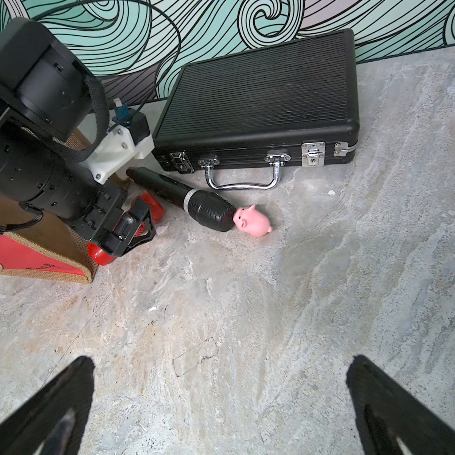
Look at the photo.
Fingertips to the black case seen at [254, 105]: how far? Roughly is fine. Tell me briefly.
36 cm from the fingertips.
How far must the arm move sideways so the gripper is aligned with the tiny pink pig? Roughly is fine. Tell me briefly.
Best guess: 5 cm right.
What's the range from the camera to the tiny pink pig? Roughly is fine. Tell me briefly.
It's 32 cm away.
